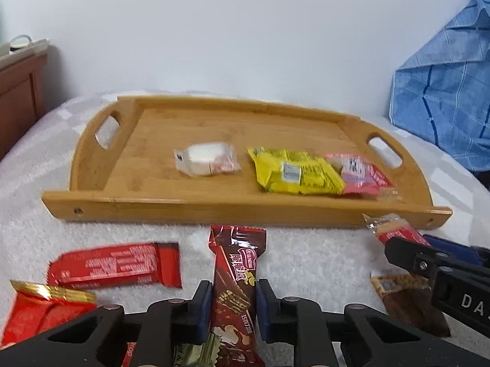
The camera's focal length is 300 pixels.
**What distance separates the yellow pack at (296, 172) from the pink pack at (364, 172)? Roughly is fine. Use a full sentence.**
distance from the yellow pack at (296, 172) to the pink pack at (364, 172) is roughly 0.07 metres

**Say which is more distant from the camera: the white snack at (207, 158) or the brown pack at (411, 303). Use a full sentence.**
Comparing the white snack at (207, 158) with the brown pack at (411, 303), the object at greater depth is the white snack.

**Which lies at a shorter distance from the camera: the dark red wafer bar at (235, 283) or the yellow pack at (296, 172)? Use a full sentence.**
Of the dark red wafer bar at (235, 283) and the yellow pack at (296, 172), the one in front from the camera's view is the dark red wafer bar.

**how far between the wooden tray at (197, 206) and the brown pack at (411, 303)
Roughly is fine. Use a full sentence.**
Taking depth into account, the wooden tray at (197, 206) and the brown pack at (411, 303) are 0.18 metres apart.

**What is the true 3D distance from the white snack at (207, 158) to the dark red wafer bar at (235, 283)? Roughly is fine. Use a full sentence.**
The white snack at (207, 158) and the dark red wafer bar at (235, 283) are 0.15 metres apart.

